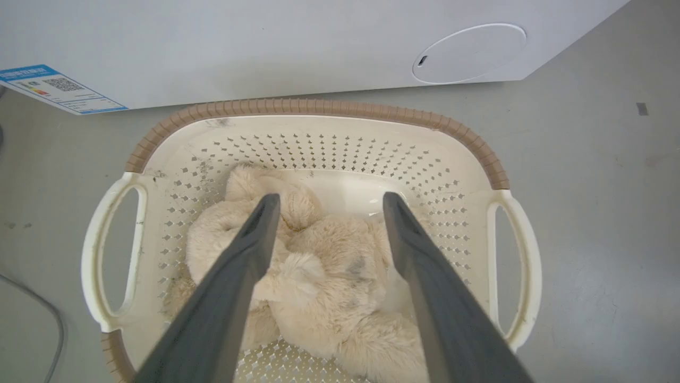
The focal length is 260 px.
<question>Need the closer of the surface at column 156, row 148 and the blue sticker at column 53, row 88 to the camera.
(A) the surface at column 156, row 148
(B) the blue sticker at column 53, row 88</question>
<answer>(A)</answer>
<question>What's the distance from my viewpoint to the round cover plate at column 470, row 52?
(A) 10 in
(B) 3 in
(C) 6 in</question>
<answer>(A)</answer>
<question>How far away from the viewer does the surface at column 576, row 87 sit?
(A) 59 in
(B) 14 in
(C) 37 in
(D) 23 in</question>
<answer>(B)</answer>
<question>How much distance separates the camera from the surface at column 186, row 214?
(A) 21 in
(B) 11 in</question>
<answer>(B)</answer>
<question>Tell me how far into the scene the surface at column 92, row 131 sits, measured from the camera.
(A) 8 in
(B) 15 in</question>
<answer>(B)</answer>
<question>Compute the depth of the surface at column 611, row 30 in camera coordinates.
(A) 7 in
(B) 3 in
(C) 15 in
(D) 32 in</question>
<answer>(C)</answer>
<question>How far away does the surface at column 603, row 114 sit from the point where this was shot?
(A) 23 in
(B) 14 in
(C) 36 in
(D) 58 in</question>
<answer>(B)</answer>
